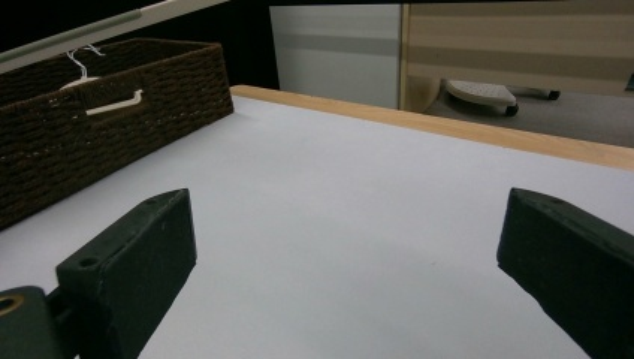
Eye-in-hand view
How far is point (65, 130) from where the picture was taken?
15.2 inches.

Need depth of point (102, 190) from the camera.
16.4 inches.

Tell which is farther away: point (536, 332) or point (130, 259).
Point (536, 332).

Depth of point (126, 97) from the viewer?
16.9 inches.

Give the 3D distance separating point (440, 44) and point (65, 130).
54.3 inches.

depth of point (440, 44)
53.8 inches.

